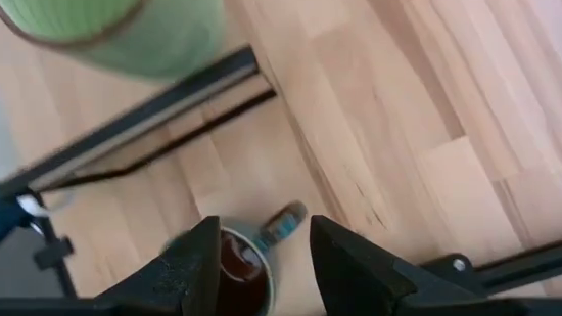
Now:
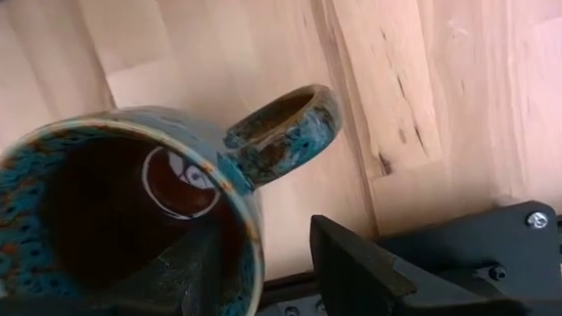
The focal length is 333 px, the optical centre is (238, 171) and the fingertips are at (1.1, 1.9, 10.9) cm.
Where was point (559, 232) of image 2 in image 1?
[479, 274]
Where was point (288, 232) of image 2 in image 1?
[303, 294]
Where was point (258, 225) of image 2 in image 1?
[272, 268]
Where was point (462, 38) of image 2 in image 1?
[389, 163]
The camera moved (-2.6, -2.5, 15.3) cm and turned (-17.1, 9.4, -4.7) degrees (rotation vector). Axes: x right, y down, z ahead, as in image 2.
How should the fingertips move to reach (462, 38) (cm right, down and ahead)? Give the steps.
Match in image 1: (389, 163)
Lens distortion: small
With the camera's turn undone = (389, 163) rotated by (17.1, -9.4, 4.7) degrees = (336, 74)
Shift in x = 336 - 462 = -126 px
Pixels from centre = 336 - 238 = 98 px
Depth = (focal length × move right - pixels from centre × move ahead) / shift = (333 × (-2.6) - 98 × 15.3) / (-126) = (-865.8 - 1499.4) / (-126) = -2365.2 / (-126) = 18.8 cm
Right of the camera ≈ 12.8 cm
Down from the camera ≈ -7.6 cm
From the fingertips = (right, down, depth) - fingertips = (12.8, -7.6, 18.8) - (1.1, 1.9, 10.9) = (11.7, -9.5, 7.9) cm
Between the fingers? no
